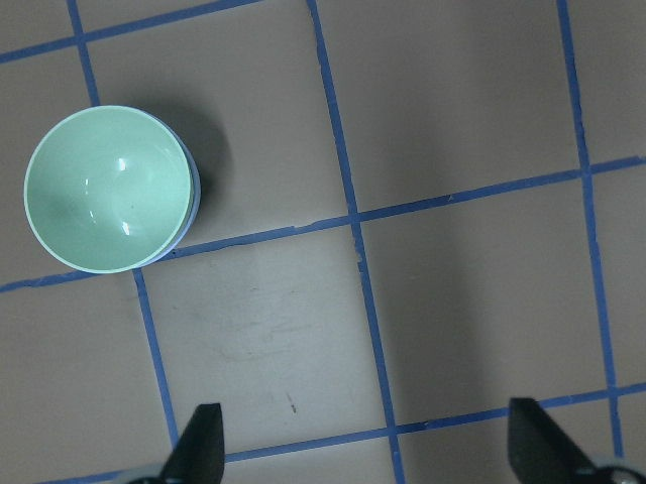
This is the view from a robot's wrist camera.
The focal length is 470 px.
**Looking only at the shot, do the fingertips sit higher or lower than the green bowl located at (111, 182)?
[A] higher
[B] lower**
B

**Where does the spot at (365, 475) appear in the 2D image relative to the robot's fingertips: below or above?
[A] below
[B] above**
A

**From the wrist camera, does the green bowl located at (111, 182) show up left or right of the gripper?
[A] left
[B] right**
A

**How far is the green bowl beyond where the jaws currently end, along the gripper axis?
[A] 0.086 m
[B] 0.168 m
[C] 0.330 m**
C

